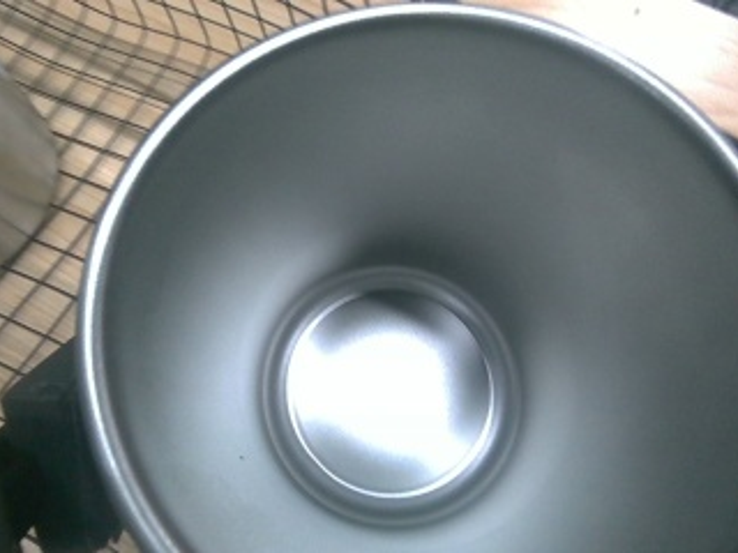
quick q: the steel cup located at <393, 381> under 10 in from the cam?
yes
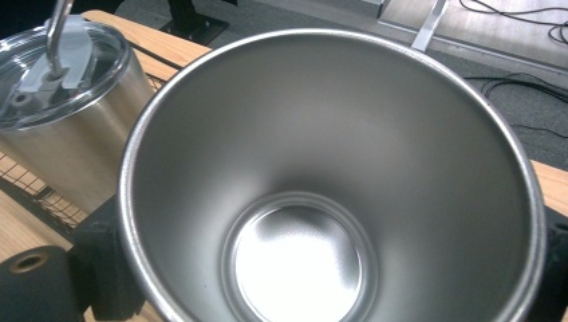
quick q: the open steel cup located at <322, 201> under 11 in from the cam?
yes
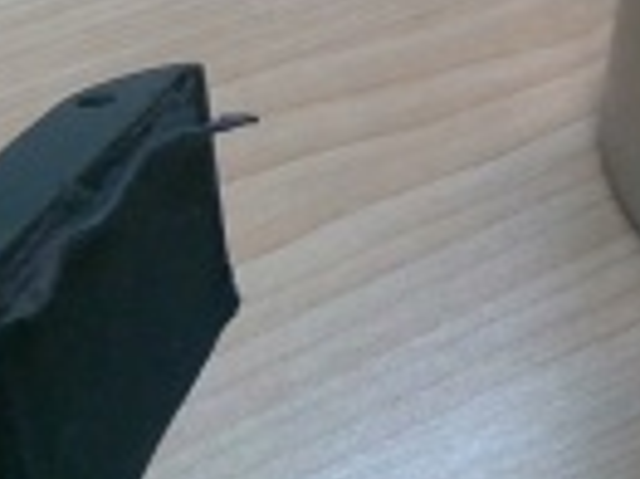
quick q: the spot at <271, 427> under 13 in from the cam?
yes
